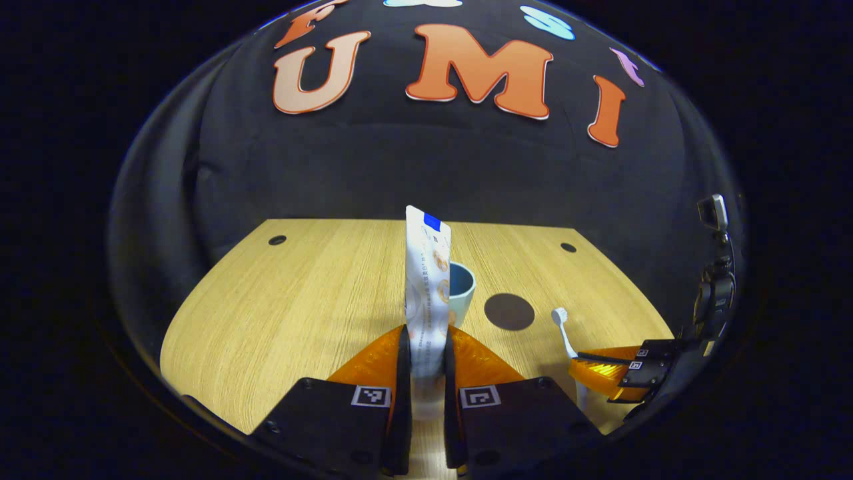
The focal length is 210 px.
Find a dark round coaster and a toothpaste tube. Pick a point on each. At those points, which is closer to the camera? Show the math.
Dark round coaster: pixel (508, 309), depth: about 36.2 cm
Toothpaste tube: pixel (428, 232), depth: about 12.9 cm
Compare the depths: 12.9 < 36.2
Closer to the camera: toothpaste tube
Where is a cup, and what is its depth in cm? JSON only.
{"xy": [463, 282], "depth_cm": 29.9}
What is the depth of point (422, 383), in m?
0.106
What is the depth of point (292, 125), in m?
0.423
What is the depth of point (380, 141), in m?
0.487
